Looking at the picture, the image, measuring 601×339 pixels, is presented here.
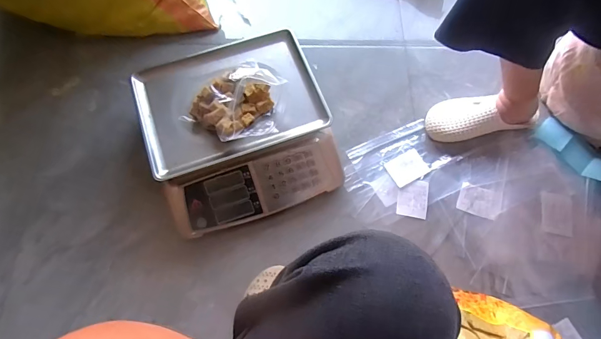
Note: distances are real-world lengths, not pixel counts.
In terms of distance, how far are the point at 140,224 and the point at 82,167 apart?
18.3cm

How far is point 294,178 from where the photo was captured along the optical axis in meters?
0.716

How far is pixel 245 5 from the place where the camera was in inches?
36.53

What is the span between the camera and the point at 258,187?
2.292 ft

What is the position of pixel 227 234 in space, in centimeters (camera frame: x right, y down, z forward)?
(-14.5, 12.8, 72.2)

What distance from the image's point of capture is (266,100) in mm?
693

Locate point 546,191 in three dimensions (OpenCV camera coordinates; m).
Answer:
(0.494, 0.044, 0.731)

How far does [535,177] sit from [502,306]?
1.201 ft

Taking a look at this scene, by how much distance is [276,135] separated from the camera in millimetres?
686

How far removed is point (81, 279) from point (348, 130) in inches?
23.62

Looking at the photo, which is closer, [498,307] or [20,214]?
[498,307]

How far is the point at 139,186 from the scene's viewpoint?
2.422ft

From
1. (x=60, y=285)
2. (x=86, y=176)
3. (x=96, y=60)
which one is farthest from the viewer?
(x=96, y=60)

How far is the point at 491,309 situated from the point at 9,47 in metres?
1.096

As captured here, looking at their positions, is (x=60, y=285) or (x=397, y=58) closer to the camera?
(x=60, y=285)

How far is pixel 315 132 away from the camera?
2.324 feet

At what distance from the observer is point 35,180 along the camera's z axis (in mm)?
745

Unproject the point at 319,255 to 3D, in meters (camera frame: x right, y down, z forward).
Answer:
(0.017, 0.077, 0.329)

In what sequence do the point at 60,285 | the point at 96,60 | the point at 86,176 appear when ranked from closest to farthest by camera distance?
the point at 60,285 → the point at 86,176 → the point at 96,60

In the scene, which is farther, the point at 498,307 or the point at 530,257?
the point at 530,257

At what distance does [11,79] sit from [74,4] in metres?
0.223

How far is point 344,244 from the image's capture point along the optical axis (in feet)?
1.078

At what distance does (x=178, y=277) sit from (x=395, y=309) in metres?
0.529
